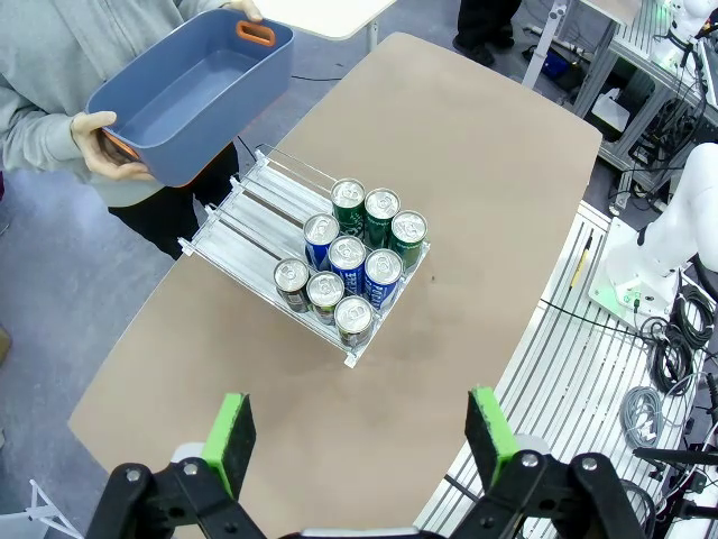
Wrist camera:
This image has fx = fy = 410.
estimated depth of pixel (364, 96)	838 mm
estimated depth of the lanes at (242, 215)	727 mm
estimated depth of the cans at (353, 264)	547 mm
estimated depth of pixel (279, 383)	625 mm
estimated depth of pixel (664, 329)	752 mm
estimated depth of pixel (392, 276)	542 mm
